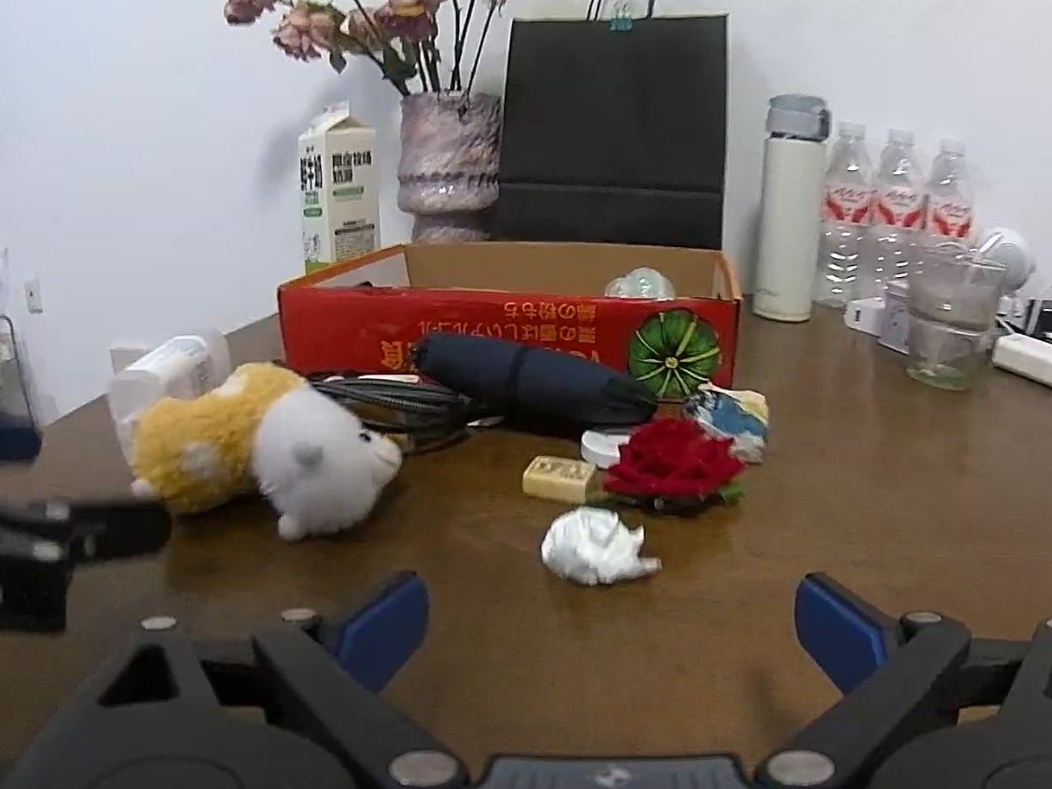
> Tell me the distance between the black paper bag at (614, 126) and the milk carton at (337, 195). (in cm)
31.6 centimetres
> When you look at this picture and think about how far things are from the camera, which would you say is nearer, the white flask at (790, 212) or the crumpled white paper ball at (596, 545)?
the crumpled white paper ball
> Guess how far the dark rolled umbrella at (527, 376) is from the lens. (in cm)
34.2 centimetres
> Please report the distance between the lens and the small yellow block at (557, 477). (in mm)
298 millimetres
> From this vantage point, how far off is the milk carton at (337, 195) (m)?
0.636 metres
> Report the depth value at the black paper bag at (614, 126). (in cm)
64.1 centimetres
